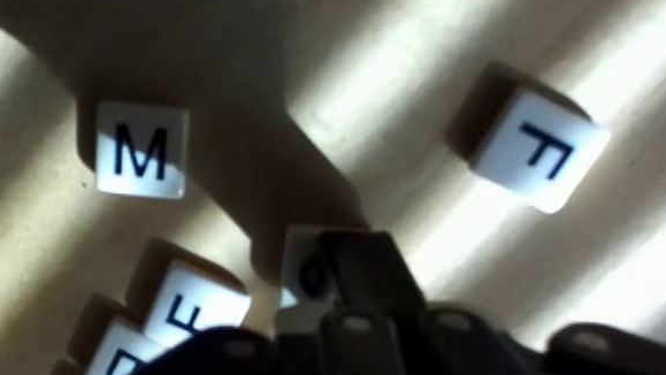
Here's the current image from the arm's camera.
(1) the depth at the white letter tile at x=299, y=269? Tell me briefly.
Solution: It's 0.174m away.
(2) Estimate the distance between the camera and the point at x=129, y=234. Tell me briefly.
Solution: The depth is 0.176m.
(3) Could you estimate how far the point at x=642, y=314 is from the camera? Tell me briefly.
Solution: It's 0.182m away.
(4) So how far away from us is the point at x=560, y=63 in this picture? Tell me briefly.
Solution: The depth is 0.164m.
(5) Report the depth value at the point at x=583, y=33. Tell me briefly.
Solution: I'd say 0.163m.
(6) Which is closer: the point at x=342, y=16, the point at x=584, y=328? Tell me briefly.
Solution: Closer: the point at x=584, y=328
